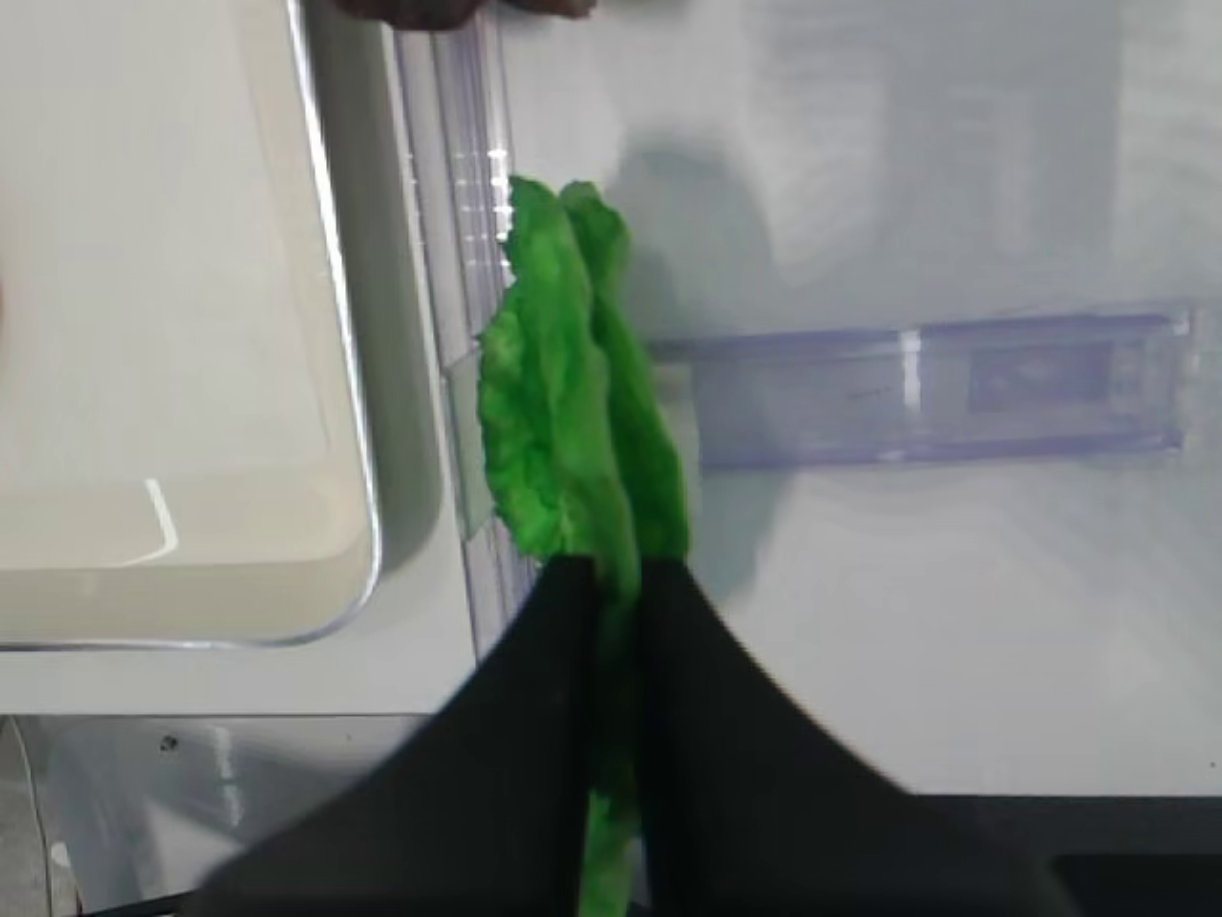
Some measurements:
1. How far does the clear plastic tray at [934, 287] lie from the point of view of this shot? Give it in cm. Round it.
21 centimeters
